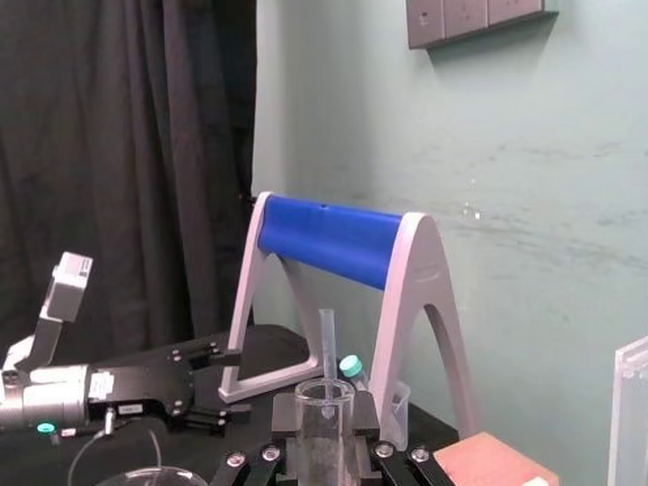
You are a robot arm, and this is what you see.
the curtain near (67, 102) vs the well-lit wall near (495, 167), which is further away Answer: the curtain
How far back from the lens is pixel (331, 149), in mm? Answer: 1202 mm
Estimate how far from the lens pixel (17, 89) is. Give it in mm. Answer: 1119 mm
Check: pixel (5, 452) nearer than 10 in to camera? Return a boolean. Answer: false
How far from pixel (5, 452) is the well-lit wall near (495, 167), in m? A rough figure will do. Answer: 0.78 m
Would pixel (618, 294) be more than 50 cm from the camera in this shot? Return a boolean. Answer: true
